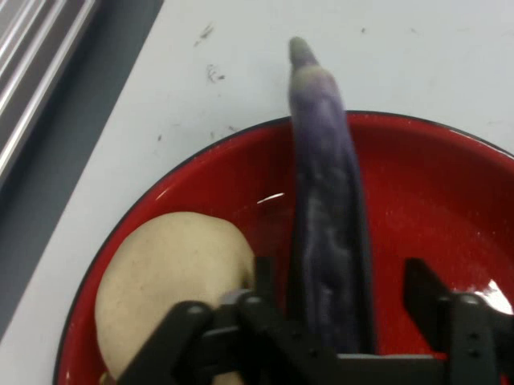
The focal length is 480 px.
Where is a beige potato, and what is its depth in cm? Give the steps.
Location: (173, 280)
Opposite edges: (96, 324), (237, 228)
Size in the image = √((237 − 96)² + (324 − 228)²) = 171 px
Physical size ≈ 6.9 cm
Depth = focal length × physical size ÷ size in the image = 480 × 6.9 ÷ 171 = 19.4 cm
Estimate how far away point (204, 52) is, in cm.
32.4
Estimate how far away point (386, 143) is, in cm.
24.2
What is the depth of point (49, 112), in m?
0.334
